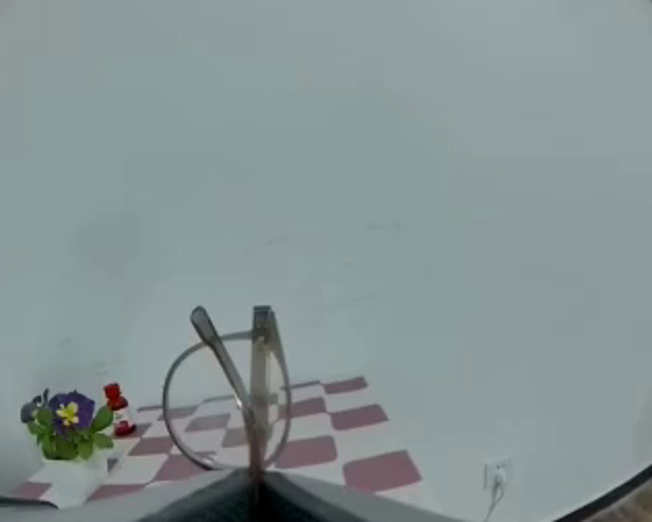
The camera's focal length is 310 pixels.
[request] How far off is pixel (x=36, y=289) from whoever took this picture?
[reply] 57.7 centimeters
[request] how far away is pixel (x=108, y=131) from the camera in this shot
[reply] 62.4 centimeters
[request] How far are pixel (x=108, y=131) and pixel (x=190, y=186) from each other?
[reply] 26.9 centimeters
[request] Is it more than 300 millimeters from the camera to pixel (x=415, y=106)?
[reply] Yes
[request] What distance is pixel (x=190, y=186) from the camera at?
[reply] 64.1 centimeters
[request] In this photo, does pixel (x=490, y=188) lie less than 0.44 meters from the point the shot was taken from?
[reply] No
